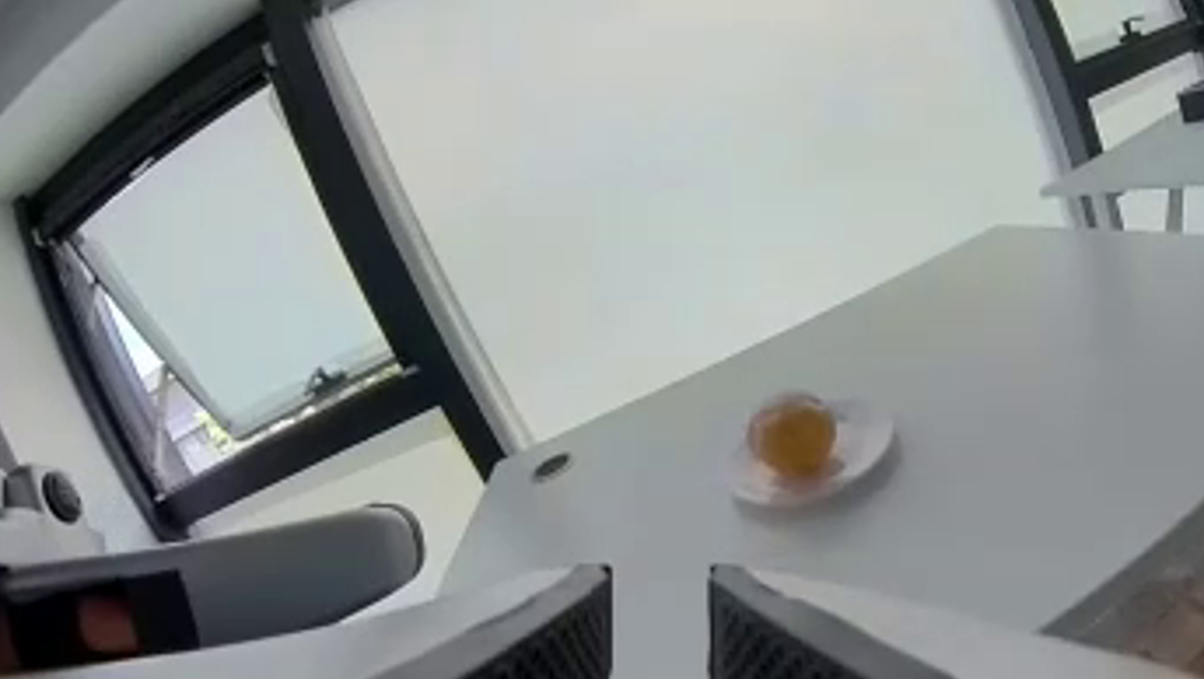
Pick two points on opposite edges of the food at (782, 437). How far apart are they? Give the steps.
Actual size: about 6.7 cm
Endpoints: (747, 437), (834, 437)
Size in pixels = 834 - 747 = 87 px
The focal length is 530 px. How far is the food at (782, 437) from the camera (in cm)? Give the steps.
Depth = focal length * actual size / size in pixels = 530 * 6.7 / 87 = 40.8 cm
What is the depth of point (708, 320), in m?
1.14
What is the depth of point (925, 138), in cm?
114.9
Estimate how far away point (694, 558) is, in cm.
37.3
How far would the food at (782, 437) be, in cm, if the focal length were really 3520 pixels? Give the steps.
Depth = focal length * actual size / size in pixels = 3520 * 6.7 / 87 = 271.1 cm
